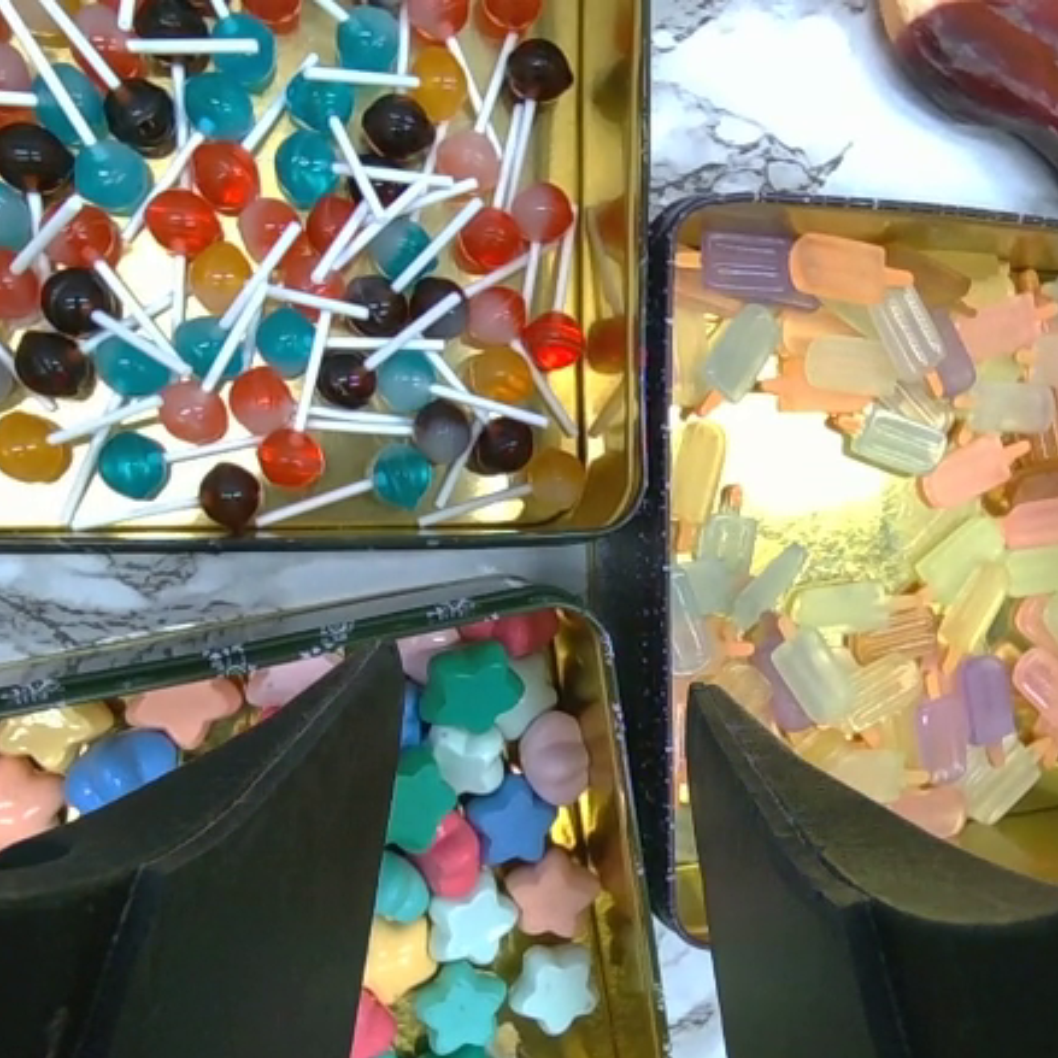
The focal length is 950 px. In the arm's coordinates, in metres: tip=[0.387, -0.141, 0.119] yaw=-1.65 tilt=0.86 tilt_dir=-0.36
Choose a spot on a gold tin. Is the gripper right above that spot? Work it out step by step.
Gold tin: pixel (589, 133)
Spot straight below the gripper: (453, 655)
Gap right in the picture ≈ 0.038 m
Gap up in the picture ≈ 0.127 m
Picture right, in the arm's axes = (cos(yaw), sin(yaw)) = (cos(-1.65), sin(-1.65)) = (-0.079, -0.997)
Picture up, in the arm's axes = (-sin(yaw), cos(yaw)) = (0.997, -0.079)
Move = gap right × picture right + gap up × picture up = 0.038 × (-0.079, -0.997) + 0.127 × (0.997, -0.079) = (0.124, -0.048) m
New position = tip + move = (0.387, -0.141) + (0.124, -0.048) = (0.511, -0.189) m
Distance to move = √(0.124² + (-0.048)²) = 0.133 m
Lined up (within 0.02 m)? 0.133 ≥ 0.02, so no
